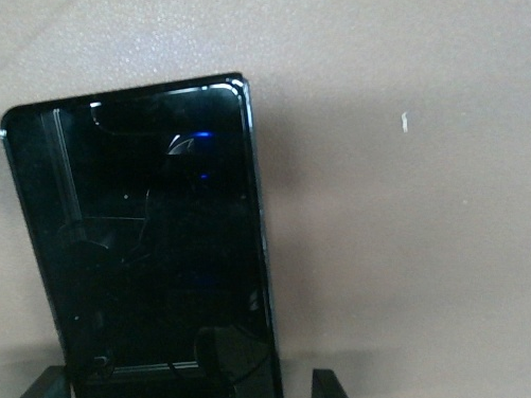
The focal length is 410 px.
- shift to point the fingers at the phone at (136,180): 14 millimeters to the left / 79 millimeters up
